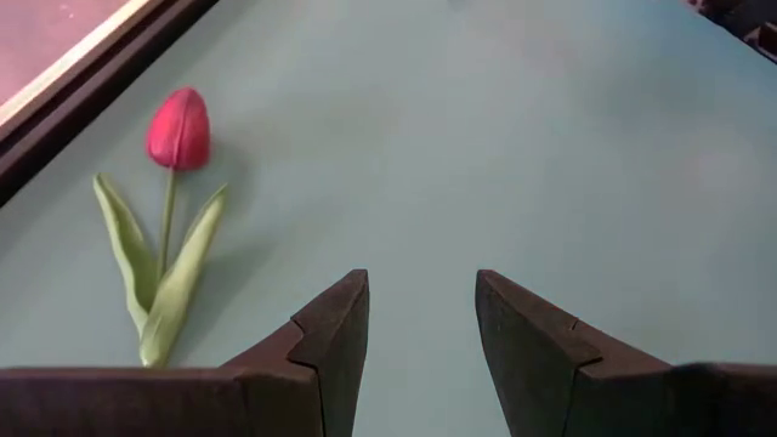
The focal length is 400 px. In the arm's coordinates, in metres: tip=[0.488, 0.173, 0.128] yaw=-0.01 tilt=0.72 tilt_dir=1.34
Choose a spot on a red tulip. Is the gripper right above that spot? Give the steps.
Red tulip: at (177, 128)
Going straight down, the gripper lands at: (365, 330)
Gap right in the picture ~ -0.109 m
Gap up in the picture ~ 0.099 m
Picture right, in the arm's axes = (cos(yaw), sin(yaw)) = (cos(-0.01), sin(-0.01)) = (1.000, -0.010)
Picture up, in the arm's axes = (-sin(yaw), cos(yaw)) = (0.010, 1.000)
Move = gap right * picture right + gap up * picture up = -0.109 * (1.000, -0.010) + 0.099 * (0.010, 1.000) = (-0.108, 0.100) m
Target = tip + move = (0.488, 0.173) + (-0.108, 0.100) = (0.380, 0.273) m
Distance to move = sqrt((-0.108)**2 + 0.100**2) = 0.147 m
Lined up (within 0.02 m)? 0.147 >= 0.02, so no
